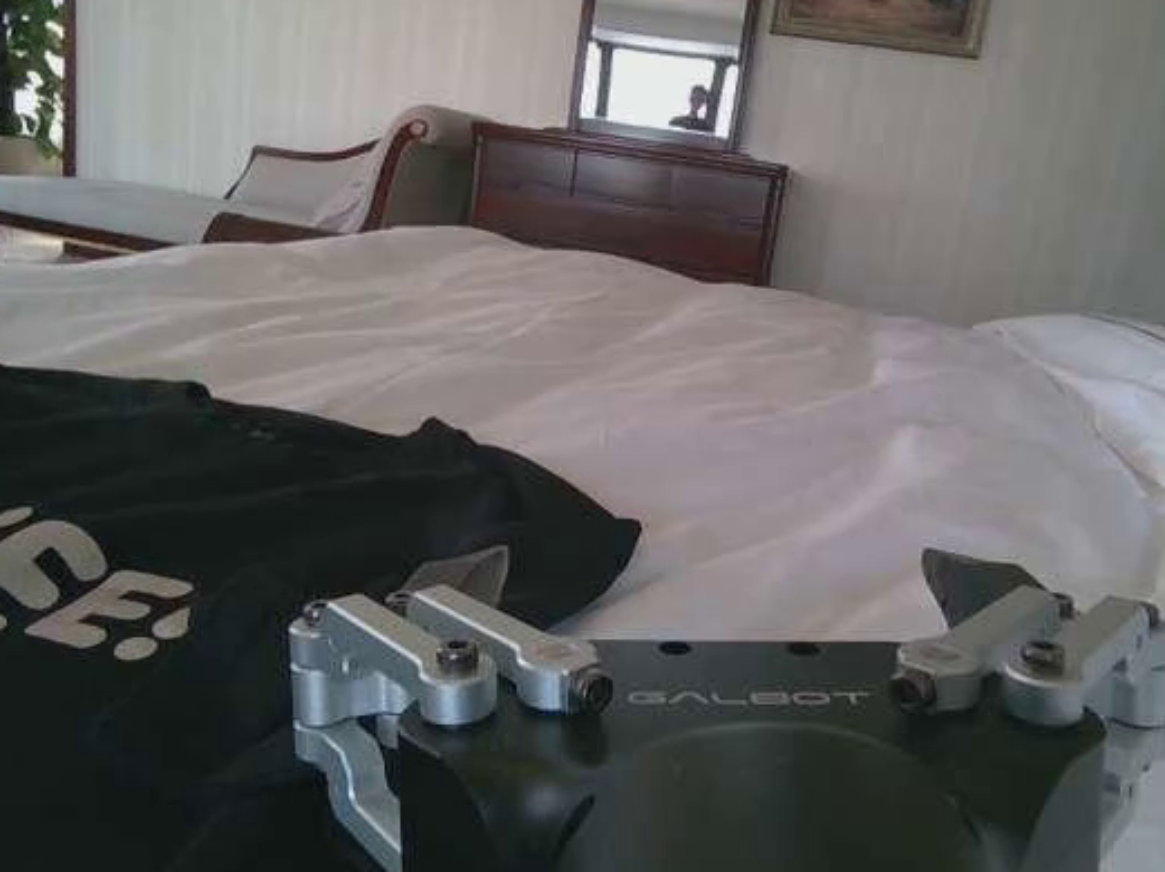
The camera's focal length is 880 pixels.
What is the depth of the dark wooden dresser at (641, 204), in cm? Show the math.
Real size ≈ 113.2 cm
Endpoints: (474, 179), (777, 225)
Apparent size = √((777 − 474)² + (225 − 179)²) = 306 px
Depth = focal length × real size ÷ apparent size = 880 × 113.2 ÷ 306 = 325.5 cm
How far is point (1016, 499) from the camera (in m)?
0.622
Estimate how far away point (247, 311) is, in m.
0.822
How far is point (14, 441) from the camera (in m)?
0.454
